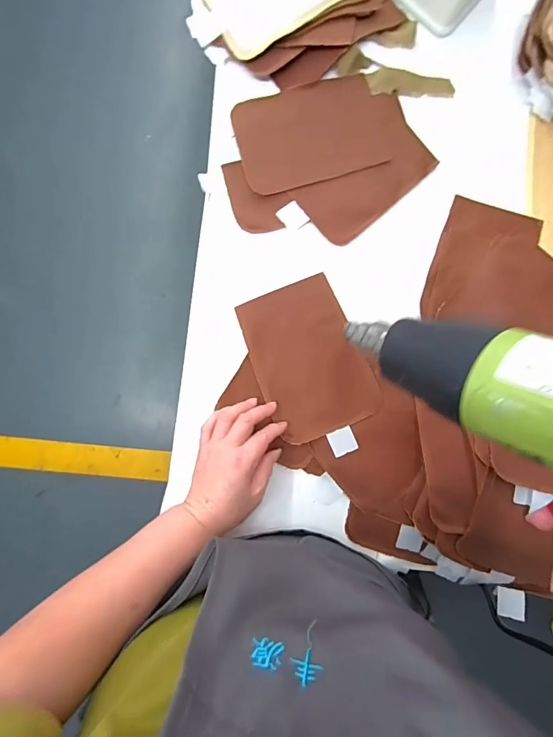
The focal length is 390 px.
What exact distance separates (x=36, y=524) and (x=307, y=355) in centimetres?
129.9

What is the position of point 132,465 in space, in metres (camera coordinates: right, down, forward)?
(-0.476, 0.320, 1.299)

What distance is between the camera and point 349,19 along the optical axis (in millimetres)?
491

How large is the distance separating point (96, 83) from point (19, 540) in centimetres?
184.4

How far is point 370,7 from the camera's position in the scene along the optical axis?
1.605ft

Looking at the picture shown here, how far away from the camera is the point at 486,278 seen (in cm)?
51.0

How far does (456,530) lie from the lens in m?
0.459

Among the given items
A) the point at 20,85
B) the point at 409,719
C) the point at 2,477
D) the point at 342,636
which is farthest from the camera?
the point at 20,85

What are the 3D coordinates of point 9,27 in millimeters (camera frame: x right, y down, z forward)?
(-996, -1275, 1467)

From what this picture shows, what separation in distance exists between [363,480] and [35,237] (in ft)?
6.038

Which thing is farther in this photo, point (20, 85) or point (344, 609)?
point (20, 85)

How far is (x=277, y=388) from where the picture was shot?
19.29 inches

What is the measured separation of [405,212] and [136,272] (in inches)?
69.42

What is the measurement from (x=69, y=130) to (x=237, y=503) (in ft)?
6.297

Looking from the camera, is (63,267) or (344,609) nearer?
(344,609)

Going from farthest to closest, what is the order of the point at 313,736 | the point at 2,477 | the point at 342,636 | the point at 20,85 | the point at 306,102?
the point at 20,85
the point at 2,477
the point at 306,102
the point at 342,636
the point at 313,736

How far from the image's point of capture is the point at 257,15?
0.501m

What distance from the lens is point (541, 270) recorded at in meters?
0.506

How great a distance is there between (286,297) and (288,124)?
0.235m

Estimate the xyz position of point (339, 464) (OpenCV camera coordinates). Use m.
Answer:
(0.078, 0.119, 0.488)

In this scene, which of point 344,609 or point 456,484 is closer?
point 344,609

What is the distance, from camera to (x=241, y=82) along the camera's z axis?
51.7 cm

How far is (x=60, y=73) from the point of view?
1.589 metres
